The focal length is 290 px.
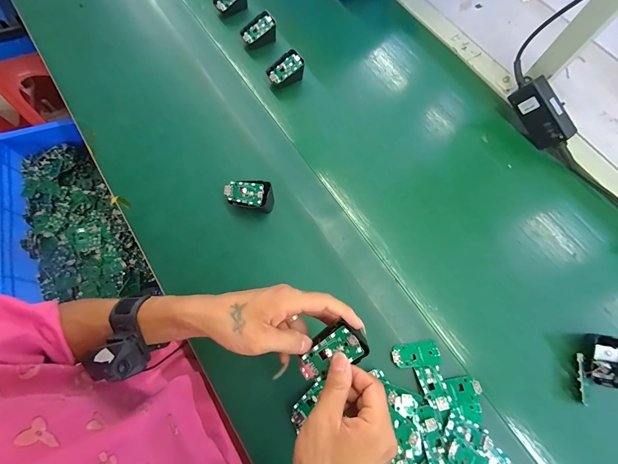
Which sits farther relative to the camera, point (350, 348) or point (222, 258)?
point (222, 258)

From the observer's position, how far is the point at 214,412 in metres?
0.435

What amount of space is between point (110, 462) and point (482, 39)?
887mm

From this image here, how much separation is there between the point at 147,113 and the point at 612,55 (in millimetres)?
973

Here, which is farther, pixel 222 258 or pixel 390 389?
pixel 222 258

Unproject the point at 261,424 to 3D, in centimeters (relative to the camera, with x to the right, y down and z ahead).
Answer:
(-6.3, 25.7, 39.0)

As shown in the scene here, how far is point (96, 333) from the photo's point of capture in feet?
1.009

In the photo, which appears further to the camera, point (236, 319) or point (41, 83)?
point (41, 83)

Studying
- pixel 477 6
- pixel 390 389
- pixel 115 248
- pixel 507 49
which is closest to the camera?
pixel 390 389

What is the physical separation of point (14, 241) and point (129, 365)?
2.504ft

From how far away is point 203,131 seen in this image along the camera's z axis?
0.533 metres

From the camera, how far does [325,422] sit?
9.46 inches

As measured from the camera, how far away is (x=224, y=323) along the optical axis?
0.264 metres

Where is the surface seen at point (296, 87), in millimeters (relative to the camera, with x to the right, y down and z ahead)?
(-25, -279, 564)

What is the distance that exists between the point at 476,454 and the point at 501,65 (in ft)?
2.240

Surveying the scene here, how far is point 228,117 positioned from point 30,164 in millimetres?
711

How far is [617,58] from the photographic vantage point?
630 mm

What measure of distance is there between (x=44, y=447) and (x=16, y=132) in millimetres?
954

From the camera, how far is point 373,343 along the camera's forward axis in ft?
1.361

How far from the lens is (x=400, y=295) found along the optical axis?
42.8 centimetres

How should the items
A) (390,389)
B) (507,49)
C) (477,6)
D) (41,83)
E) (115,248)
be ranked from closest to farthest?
(390,389), (507,49), (477,6), (115,248), (41,83)

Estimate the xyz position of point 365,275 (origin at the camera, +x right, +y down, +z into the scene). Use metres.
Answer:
(0.087, 0.066, 0.446)

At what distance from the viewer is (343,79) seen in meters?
0.648
